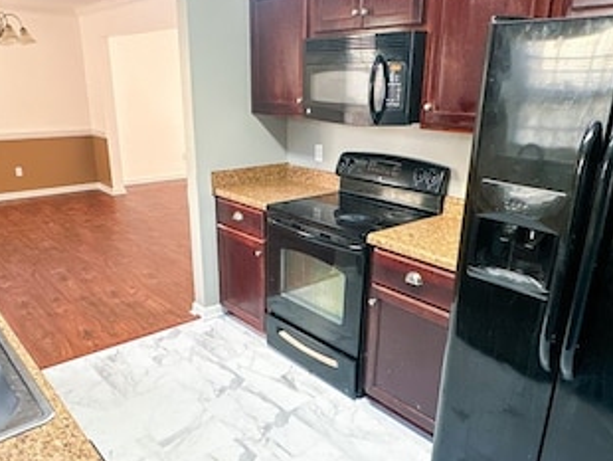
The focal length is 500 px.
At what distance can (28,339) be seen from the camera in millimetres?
3093

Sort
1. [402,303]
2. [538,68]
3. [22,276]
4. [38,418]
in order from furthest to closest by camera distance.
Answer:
[22,276] → [402,303] → [538,68] → [38,418]

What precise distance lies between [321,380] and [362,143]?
140 centimetres

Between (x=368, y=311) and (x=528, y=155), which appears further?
(x=368, y=311)

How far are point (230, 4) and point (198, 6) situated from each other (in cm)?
21

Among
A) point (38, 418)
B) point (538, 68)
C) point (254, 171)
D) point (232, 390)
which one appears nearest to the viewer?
point (38, 418)

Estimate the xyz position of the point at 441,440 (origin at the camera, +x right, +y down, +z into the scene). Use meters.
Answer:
(0.52, 0.80, 1.87)

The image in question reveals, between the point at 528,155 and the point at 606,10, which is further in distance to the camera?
the point at 606,10

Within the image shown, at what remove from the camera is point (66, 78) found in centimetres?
661

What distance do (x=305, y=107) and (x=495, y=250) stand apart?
1520 mm

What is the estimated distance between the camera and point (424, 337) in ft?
6.98

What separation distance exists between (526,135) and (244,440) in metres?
1.72

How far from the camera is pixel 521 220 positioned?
4.96 ft

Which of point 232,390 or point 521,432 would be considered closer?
point 521,432

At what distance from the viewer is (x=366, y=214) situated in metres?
2.70

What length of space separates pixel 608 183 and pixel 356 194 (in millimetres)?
1762

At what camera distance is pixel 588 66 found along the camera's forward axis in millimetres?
1334

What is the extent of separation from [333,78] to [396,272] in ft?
3.50

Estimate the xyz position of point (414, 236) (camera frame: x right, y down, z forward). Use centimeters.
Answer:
(48, 3, 222)

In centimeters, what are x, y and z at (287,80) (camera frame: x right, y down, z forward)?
(-11, -86, 298)

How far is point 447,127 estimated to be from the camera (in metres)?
2.25

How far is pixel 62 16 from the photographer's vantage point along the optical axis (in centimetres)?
642

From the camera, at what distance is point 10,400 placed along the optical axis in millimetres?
1115
